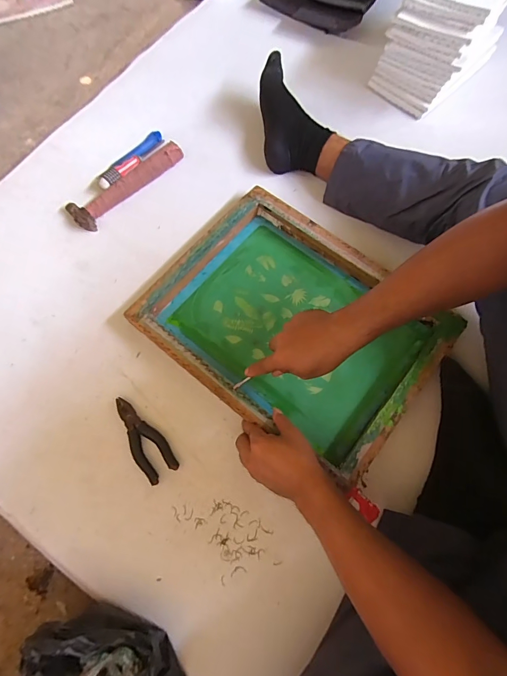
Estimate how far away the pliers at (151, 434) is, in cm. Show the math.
Opposite edges: (120, 397), (172, 470)
True size parallel to the image plane ≈ 14.2 cm
Apparent size = √((172 - 120)² + (470 - 397)²) = 90 px
Focal length ≈ 360 px
Distance = focal length × true size / apparent size = 360 × 14.2 / 90 = 56.8 cm
